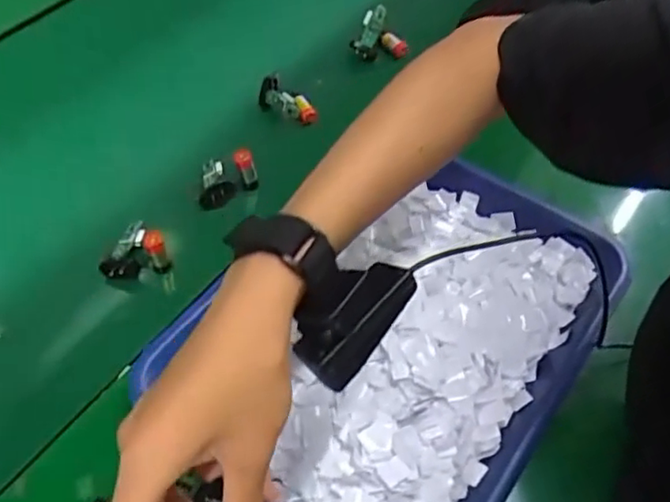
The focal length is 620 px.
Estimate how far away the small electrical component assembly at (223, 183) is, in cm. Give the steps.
Edges: (198, 199), (258, 176)
Physical size ~ 5.8 cm
Apparent size = sqrt((258 - 198)**2 + (199 - 176)**2) = 64 px
Distance = focal length * physical size / apparent size = 620 * 5.8 / 64 = 56.2 cm
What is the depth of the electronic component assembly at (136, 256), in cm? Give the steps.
Edges: (98, 266), (173, 266)
Physical size ~ 6.2 cm
Apparent size = 173 - 98 = 75 px
Distance = focal length * physical size / apparent size = 620 * 6.2 / 75 = 51.3 cm
